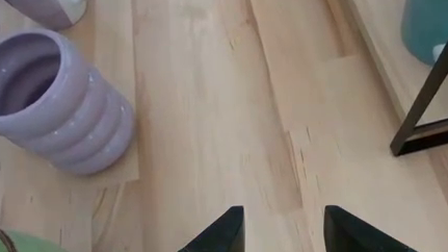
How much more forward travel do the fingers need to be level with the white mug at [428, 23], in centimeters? approximately 16.1 centimeters
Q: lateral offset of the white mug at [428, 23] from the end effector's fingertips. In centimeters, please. 11.0 centimeters right
